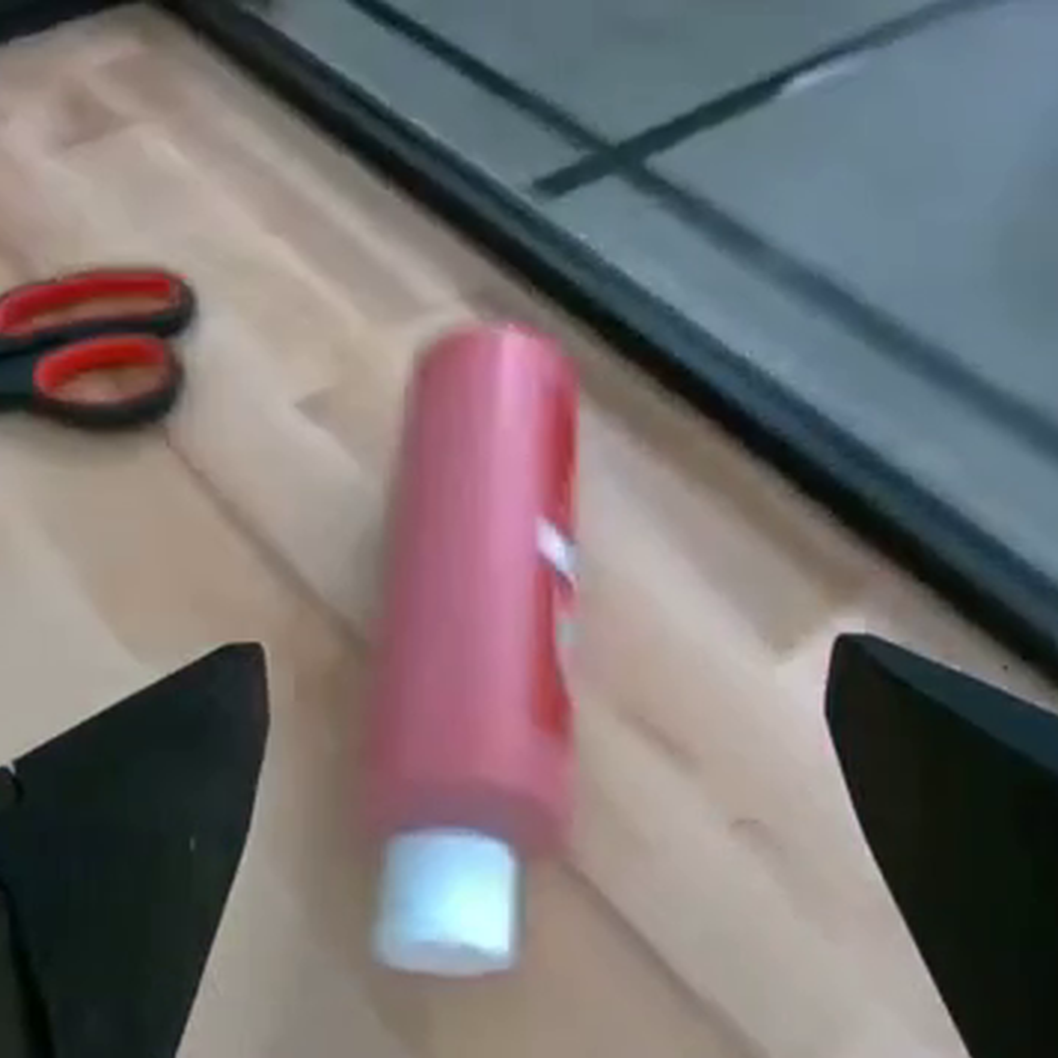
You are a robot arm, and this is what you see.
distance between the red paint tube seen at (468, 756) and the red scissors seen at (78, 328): 21.7 centimeters.
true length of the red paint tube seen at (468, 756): 16.6 centimeters.
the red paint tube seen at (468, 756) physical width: 4.2 centimeters.
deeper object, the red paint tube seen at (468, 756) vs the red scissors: The red scissors.
